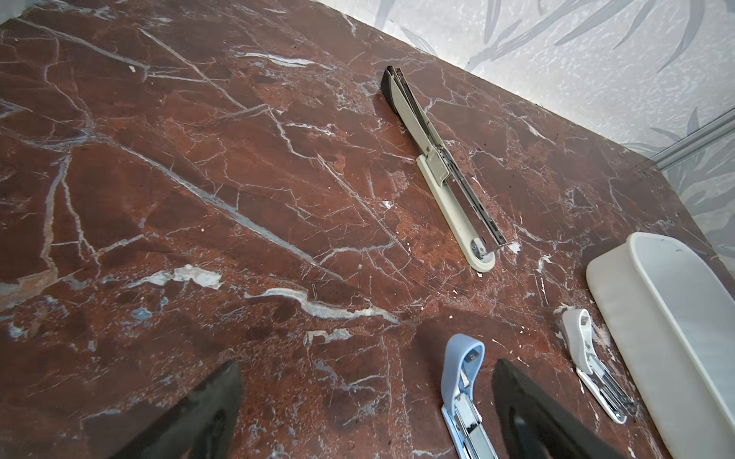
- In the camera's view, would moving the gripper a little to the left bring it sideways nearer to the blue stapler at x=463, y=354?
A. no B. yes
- A.
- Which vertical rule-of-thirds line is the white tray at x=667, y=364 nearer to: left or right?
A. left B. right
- B.
